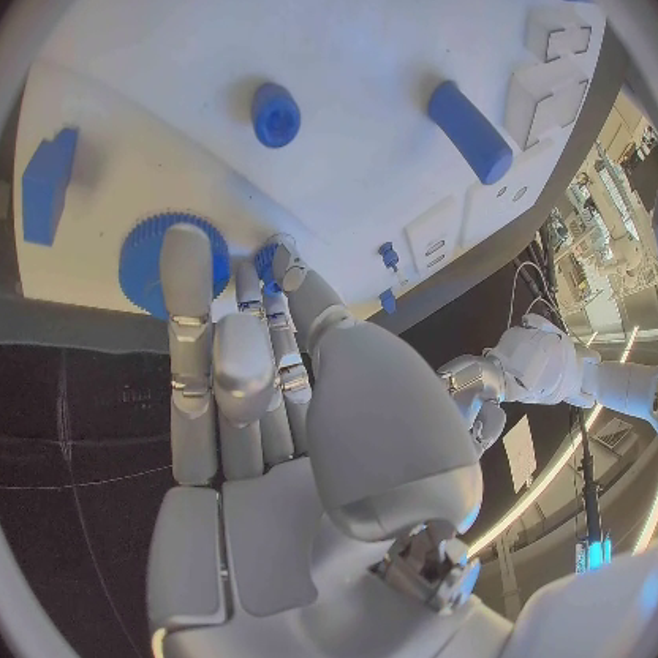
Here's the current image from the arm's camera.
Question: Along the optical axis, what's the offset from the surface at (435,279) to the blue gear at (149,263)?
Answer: -27.1 cm

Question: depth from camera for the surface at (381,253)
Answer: 19.1 cm

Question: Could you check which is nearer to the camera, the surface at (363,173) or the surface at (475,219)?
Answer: The surface at (363,173)

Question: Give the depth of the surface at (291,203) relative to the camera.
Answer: 9.5 cm

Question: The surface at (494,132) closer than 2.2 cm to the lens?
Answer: No

